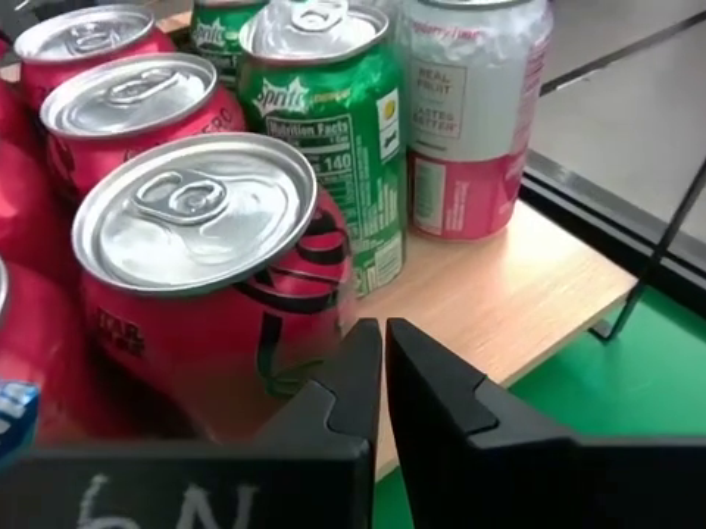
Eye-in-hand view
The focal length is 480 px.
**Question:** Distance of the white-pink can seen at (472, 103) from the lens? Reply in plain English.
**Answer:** It's about 19.4 cm away.

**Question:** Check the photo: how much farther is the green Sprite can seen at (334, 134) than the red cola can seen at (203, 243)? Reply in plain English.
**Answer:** 6.0 cm.

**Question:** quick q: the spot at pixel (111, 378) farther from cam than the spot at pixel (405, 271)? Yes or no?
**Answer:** no

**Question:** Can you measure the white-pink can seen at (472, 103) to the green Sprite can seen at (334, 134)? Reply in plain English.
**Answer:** Best guess: 6.6 cm.

